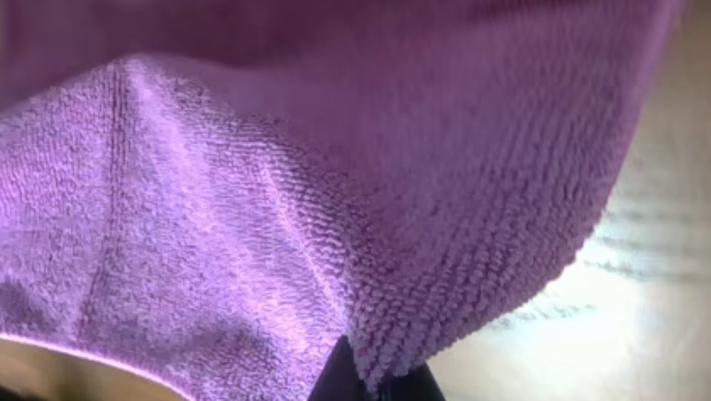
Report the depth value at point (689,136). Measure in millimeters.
Looks like 147 mm.
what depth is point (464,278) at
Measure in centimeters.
8.8 cm from the camera.
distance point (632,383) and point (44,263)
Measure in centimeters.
approx 22.1 cm
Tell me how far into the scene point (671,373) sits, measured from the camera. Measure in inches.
Roughly 7.2 in.
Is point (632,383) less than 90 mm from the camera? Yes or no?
no
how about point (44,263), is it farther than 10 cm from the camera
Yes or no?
yes
